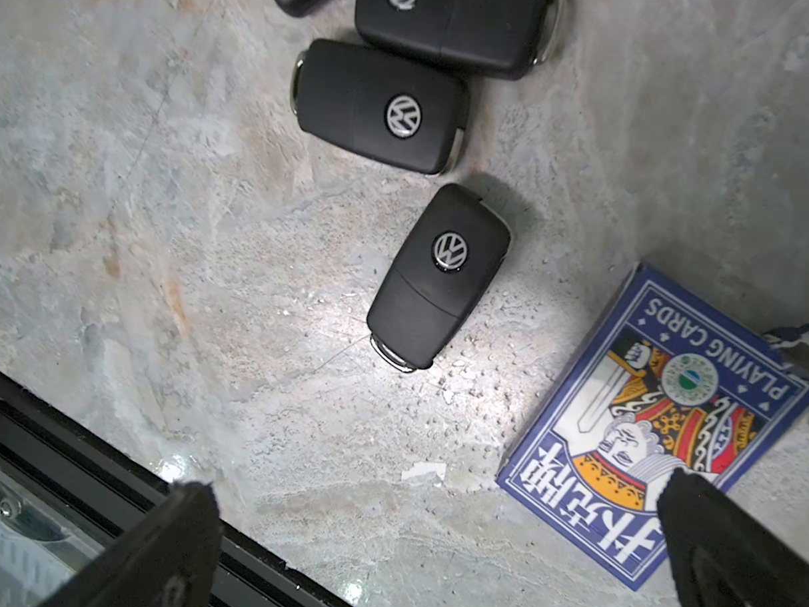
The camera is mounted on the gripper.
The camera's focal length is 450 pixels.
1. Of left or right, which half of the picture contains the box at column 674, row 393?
Right
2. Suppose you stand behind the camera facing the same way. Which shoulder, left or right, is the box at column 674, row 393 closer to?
Right
